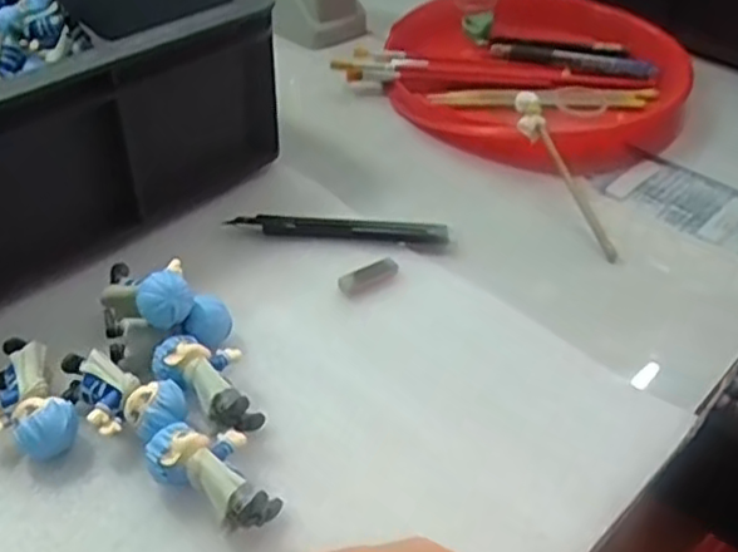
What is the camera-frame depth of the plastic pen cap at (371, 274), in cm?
45.9
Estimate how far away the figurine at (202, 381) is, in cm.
38.2
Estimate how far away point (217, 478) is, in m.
0.328
